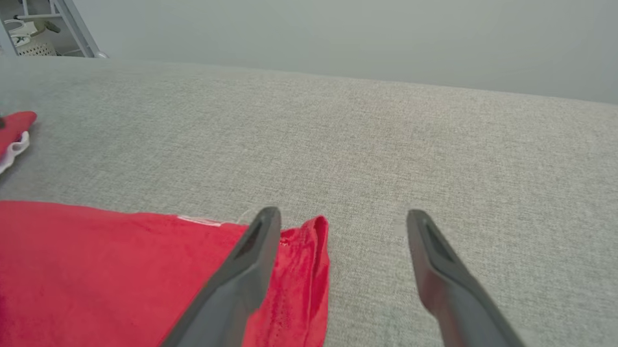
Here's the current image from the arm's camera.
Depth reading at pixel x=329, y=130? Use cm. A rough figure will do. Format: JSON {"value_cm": 25}
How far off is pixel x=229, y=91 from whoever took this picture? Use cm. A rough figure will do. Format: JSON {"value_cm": 31}
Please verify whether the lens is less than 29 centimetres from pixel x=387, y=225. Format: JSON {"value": true}
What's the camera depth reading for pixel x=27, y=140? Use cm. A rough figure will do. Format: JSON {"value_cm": 26}
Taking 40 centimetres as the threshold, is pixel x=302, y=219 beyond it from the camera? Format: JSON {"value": false}
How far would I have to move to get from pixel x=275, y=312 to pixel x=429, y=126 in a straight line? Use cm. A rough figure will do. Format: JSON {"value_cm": 18}
